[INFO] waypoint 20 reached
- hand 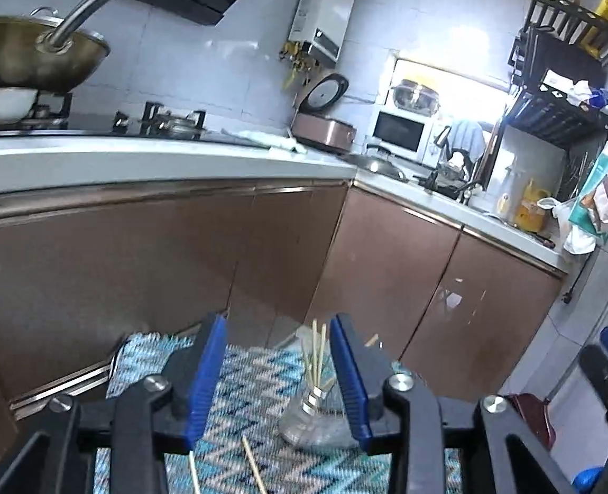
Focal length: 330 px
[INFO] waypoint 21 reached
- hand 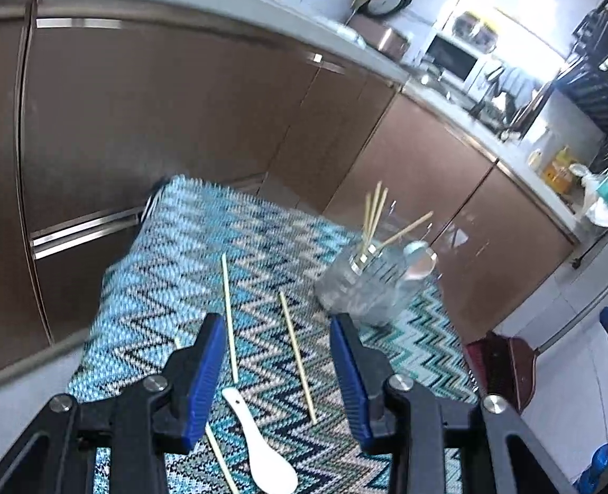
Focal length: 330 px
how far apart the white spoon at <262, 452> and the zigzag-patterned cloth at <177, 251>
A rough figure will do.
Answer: 28 centimetres.
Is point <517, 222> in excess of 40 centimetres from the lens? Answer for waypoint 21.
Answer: Yes.
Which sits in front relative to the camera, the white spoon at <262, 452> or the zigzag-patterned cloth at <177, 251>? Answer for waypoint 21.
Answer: The white spoon.
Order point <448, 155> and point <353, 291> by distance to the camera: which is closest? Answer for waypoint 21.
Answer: Point <353, 291>.
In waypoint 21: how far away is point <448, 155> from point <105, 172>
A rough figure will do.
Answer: 108 centimetres.
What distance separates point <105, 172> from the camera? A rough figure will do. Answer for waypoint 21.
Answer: 40 centimetres.
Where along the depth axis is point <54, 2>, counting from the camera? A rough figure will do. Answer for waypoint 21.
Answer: 17 centimetres.
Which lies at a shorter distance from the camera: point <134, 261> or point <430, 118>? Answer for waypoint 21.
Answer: Point <134, 261>.
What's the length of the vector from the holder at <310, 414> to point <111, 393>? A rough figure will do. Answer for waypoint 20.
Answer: 30 centimetres.
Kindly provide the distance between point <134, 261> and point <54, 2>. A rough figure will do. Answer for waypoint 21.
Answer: 33 centimetres.
